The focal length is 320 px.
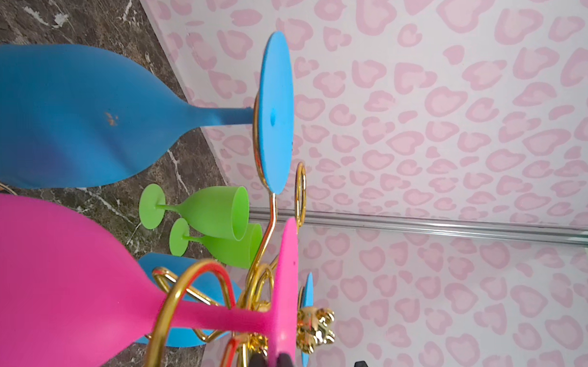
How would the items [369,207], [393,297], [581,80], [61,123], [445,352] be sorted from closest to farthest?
1. [61,123]
2. [581,80]
3. [445,352]
4. [393,297]
5. [369,207]

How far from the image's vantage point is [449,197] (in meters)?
0.877

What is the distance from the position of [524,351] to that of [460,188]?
378 millimetres

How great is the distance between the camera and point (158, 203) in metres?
0.562

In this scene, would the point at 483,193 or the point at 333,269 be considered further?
the point at 333,269

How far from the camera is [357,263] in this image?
947 mm

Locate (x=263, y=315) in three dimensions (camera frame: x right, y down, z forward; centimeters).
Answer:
(-1.1, 4.5, 11.5)

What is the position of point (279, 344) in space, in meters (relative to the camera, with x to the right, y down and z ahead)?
(-0.005, 0.045, 0.095)

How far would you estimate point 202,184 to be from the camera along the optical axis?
29.08 inches

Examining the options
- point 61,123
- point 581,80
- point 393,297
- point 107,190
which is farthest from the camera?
point 393,297

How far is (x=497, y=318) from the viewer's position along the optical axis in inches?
33.07

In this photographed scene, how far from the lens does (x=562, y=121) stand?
2.169 ft

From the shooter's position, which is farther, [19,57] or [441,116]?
[441,116]

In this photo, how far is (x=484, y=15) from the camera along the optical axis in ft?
1.715

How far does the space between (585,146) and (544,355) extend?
1.471 ft

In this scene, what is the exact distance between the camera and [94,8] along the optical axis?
16.24 inches

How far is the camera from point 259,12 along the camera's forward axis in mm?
542

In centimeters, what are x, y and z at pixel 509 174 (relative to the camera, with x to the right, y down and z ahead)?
(48.8, -1.8, 78.6)

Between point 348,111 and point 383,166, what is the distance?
190 mm

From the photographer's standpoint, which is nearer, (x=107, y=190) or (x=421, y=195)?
(x=107, y=190)

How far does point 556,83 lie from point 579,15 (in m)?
0.117

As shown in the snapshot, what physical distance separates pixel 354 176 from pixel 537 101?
386 mm

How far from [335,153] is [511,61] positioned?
36.6cm
